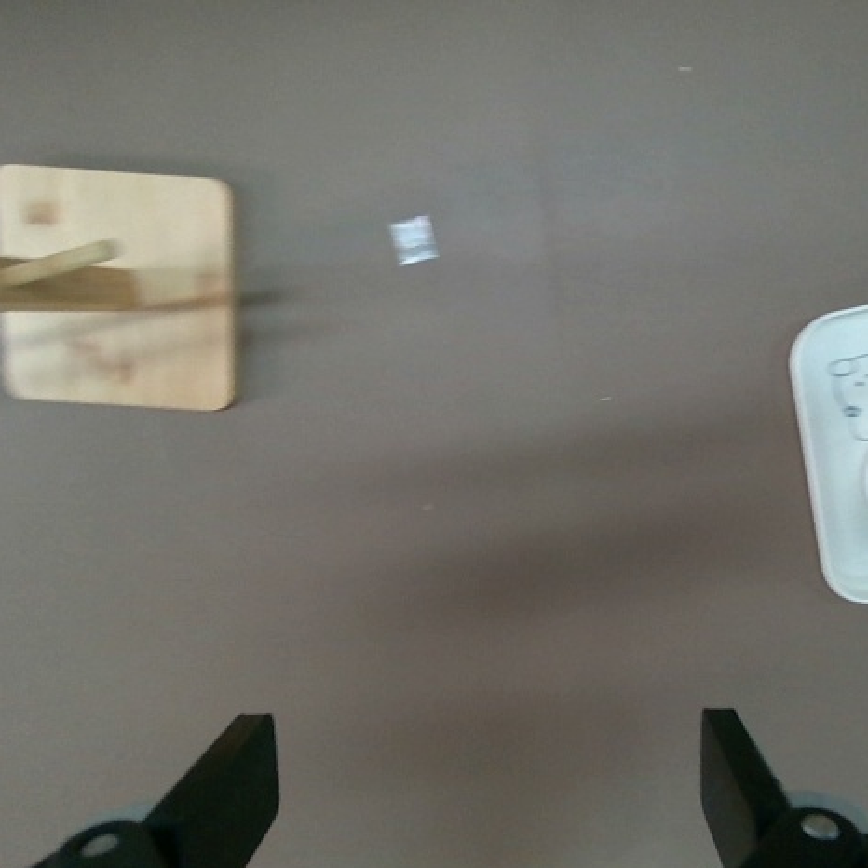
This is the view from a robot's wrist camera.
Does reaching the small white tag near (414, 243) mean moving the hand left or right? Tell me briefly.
With the gripper as reference, the small white tag near (414, 243) sits to the left.
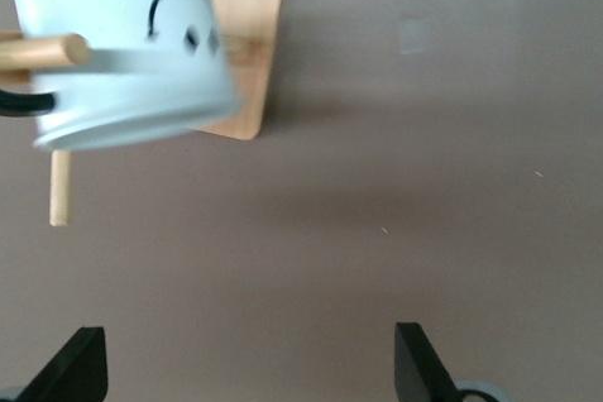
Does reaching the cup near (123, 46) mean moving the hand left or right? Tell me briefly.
With the gripper as reference, the cup near (123, 46) sits to the left.
